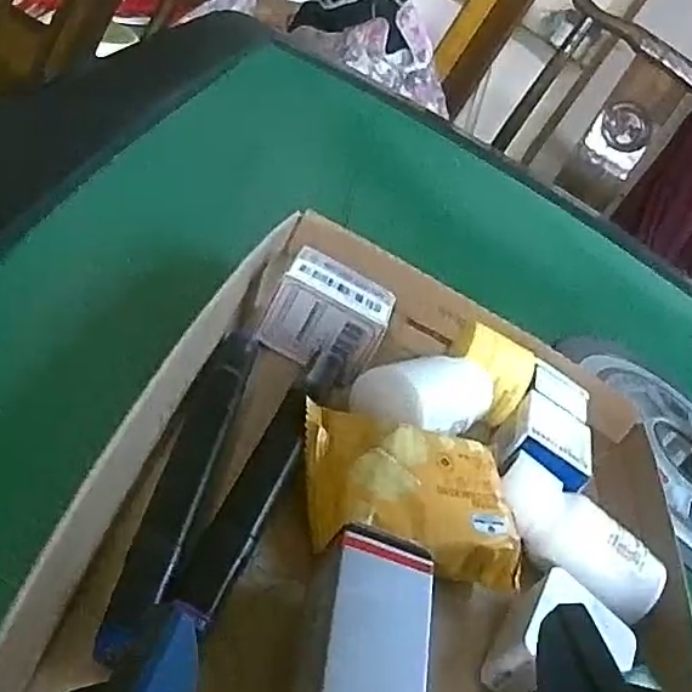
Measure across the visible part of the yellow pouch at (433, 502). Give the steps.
Physical size ≈ 7.0 cm
Edge pixels: (306, 475), (511, 519)
Size in the image = √((511 − 306)² + (519 − 475)²) = 210 px
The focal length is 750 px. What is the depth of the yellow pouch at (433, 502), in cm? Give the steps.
Depth = focal length × physical size ÷ size in the image = 750 × 7.0 ÷ 210 = 25.0 cm
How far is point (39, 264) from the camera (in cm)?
26.0
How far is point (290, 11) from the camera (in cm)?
194.8
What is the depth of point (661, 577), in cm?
26.6
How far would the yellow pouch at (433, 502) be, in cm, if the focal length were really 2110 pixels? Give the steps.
Depth = focal length × physical size ÷ size in the image = 2110 × 7.0 ÷ 210 = 70.3 cm
